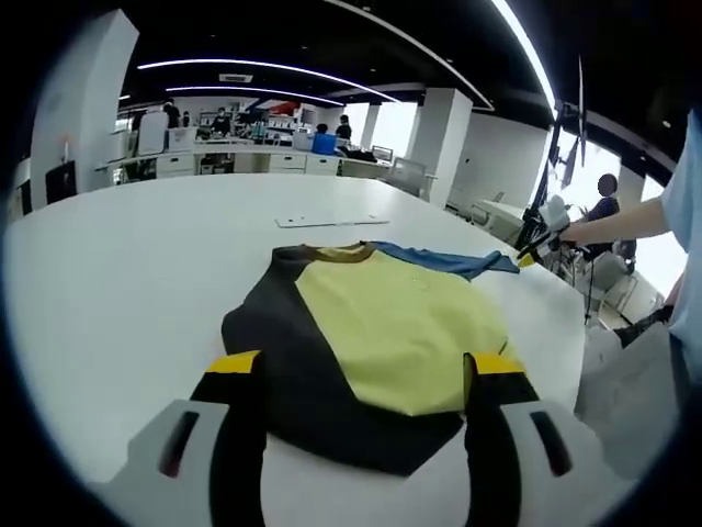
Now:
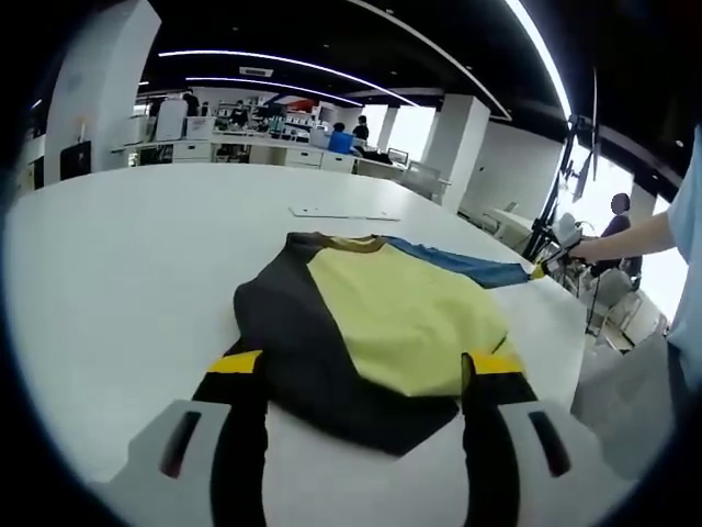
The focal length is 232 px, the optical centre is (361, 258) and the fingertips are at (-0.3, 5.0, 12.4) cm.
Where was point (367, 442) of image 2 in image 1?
[367, 465]
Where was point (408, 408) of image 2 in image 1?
[410, 427]
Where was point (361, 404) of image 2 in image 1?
[360, 428]
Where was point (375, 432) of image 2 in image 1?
[377, 455]
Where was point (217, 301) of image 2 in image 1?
[205, 327]
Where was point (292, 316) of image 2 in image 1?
[282, 341]
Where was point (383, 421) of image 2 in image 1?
[384, 443]
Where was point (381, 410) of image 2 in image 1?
[382, 432]
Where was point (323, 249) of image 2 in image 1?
[310, 263]
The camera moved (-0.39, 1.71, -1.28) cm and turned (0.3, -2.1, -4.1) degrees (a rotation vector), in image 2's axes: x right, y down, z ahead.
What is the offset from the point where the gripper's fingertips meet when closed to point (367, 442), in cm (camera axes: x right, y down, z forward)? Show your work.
Same point in image 1: (367, 465)
Lens distortion: too large to triangulate
Depth ≈ 13.2 cm
Right of the camera ≈ 0.4 cm
Down from the camera ≈ 13.6 cm
Offset = (right, down, depth) - fingertips = (0.4, 13.6, 13.2) - (-0.3, 5.0, 12.4) = (0.7, 8.6, 0.8) cm
If I closed now, would that point be between the fingertips? no
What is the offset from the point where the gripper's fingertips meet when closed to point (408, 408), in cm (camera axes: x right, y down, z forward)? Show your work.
Same point in image 1: (410, 427)
Lens distortion: too large to triangulate
Depth ≈ 15.9 cm
Right of the camera ≈ 3.9 cm
Down from the camera ≈ 12.4 cm
Offset = (right, down, depth) - fingertips = (3.9, 12.4, 15.9) - (-0.3, 5.0, 12.4) = (4.2, 7.4, 3.5) cm
If I closed now, would that point be between the fingertips? no
